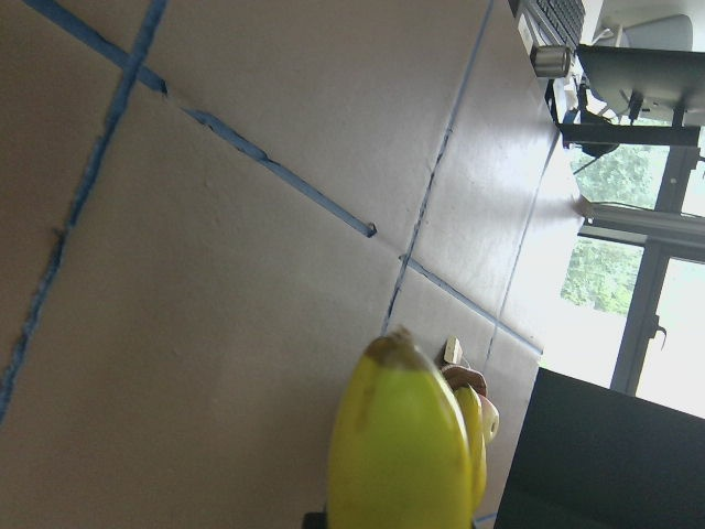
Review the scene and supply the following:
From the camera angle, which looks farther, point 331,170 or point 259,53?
point 331,170

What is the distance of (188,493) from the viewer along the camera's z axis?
0.408 metres

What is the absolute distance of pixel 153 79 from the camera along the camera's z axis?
31.9cm

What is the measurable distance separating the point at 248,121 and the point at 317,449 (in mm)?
337

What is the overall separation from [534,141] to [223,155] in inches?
24.95

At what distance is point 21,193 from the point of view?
0.897 feet

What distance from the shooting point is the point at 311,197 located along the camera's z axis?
45.2 centimetres

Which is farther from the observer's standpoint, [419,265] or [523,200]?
[523,200]

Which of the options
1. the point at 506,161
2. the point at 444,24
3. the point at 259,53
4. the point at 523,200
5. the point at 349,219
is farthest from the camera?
the point at 523,200

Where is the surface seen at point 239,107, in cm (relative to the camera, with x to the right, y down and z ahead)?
(-8.3, -11.7, 37.4)

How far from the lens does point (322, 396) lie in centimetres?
52.2

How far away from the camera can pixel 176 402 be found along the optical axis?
1.253 ft

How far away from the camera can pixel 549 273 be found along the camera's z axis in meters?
1.061

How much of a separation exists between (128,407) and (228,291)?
0.108m

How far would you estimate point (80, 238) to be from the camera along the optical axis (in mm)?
303

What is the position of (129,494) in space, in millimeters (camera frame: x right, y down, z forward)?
(-159, 162, 364)

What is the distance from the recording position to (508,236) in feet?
2.754

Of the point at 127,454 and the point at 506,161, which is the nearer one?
the point at 127,454

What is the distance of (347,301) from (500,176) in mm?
373

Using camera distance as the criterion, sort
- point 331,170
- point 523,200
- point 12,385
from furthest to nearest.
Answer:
point 523,200 > point 331,170 > point 12,385

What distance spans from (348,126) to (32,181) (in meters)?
0.272

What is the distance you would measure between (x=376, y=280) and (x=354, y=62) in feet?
0.732

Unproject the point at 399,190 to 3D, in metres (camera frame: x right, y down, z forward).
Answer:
(0.050, -0.084, 0.559)
